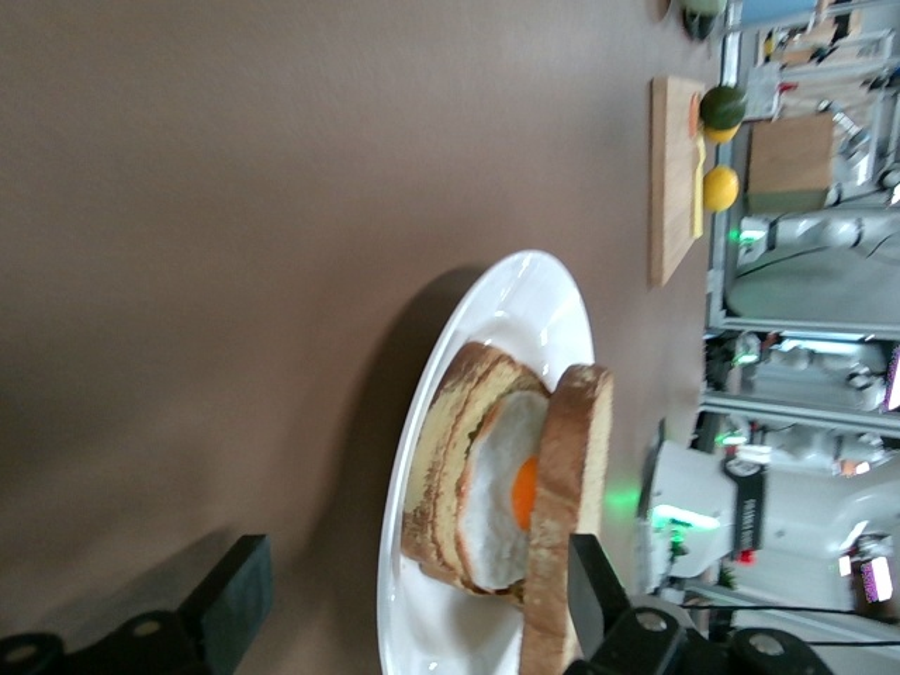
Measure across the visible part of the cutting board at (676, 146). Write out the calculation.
True size: about 23.7 cm
Endpoints: (675, 268), (678, 78)
Apparent size = sqrt((678 - 675)^2 + (268 - 78)^2) = 190 px
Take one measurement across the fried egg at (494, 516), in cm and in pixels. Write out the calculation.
True size: about 8.4 cm
Endpoints: (485, 588), (511, 394)
Apparent size = sqrt((511 - 485)^2 + (588 - 394)^2) = 196 px
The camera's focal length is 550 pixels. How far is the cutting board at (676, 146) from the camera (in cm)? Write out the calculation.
Depth = focal length * true size / apparent size = 550 * 23.7 / 190 = 68.6 cm
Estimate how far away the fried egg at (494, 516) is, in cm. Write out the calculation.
Depth = focal length * true size / apparent size = 550 * 8.4 / 196 = 23.6 cm
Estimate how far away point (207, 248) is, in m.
0.138
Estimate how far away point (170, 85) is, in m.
0.126
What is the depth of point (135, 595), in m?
0.129
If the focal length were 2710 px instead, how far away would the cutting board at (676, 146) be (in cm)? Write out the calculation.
Depth = focal length * true size / apparent size = 2710 * 23.7 / 190 = 338.0 cm
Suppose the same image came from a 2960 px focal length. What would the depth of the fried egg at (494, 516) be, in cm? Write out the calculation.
Depth = focal length * true size / apparent size = 2960 * 8.4 / 196 = 126.9 cm
